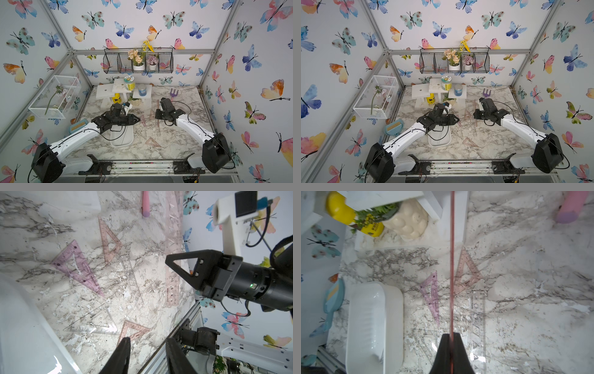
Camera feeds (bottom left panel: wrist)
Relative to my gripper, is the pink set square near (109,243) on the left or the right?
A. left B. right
A

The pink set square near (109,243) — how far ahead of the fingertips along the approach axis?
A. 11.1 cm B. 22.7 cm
B

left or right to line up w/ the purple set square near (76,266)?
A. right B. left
B

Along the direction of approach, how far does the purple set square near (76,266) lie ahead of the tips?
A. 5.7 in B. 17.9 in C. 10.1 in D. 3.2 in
A

